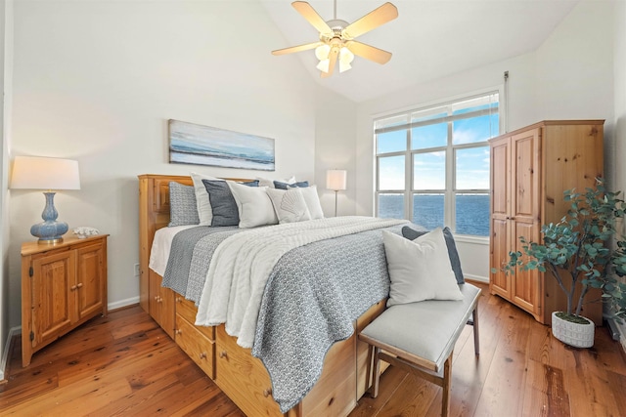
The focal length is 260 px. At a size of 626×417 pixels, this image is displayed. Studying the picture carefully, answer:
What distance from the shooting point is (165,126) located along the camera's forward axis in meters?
2.76

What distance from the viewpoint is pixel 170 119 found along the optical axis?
2.77 metres

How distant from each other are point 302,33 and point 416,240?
3418mm

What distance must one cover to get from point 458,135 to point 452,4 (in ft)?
5.05

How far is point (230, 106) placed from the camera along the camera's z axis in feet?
10.7

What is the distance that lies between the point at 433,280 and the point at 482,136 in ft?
9.17

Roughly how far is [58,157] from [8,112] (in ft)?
1.36

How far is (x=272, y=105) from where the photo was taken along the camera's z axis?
12.3ft

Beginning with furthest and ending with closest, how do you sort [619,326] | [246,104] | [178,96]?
1. [246,104]
2. [178,96]
3. [619,326]

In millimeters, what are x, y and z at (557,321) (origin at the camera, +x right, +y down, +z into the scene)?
(1874, 871, 2012)

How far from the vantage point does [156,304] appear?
2232 mm

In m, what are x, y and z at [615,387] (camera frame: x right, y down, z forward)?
(1.75, 1.04, 1.51)

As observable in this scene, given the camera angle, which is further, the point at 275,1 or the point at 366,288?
the point at 275,1

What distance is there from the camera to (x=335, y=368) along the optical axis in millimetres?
1227

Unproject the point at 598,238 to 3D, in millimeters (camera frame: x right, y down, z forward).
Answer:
(2104, 224, 1933)

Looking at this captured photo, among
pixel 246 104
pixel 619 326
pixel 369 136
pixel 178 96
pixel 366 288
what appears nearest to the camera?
pixel 366 288

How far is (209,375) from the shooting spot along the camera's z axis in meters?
1.53

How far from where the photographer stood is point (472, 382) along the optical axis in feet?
5.15

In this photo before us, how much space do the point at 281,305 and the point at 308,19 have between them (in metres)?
2.09

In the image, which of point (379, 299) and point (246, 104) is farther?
point (246, 104)

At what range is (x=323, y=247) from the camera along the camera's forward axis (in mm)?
1320

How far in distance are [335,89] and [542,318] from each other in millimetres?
4058
